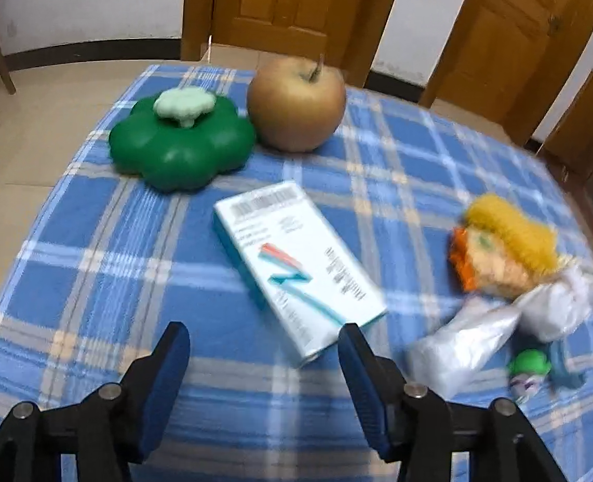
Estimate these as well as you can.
distance from camera to the white medicine box at column 297, row 267? Roughly is fine. -> around 14 cm
Is the blue plaid tablecloth at column 116, row 267 more in the foreground than the point at column 525, row 131? -> yep
Is the camera more than 10 cm away from the point at column 269, row 202? -> yep
Please report the distance between the lens and the point at column 380, row 8. Roughly is fine. -> around 121 cm
How far away from the viewer does the point at column 238, row 66 sit? Roughly is fine. -> around 146 cm
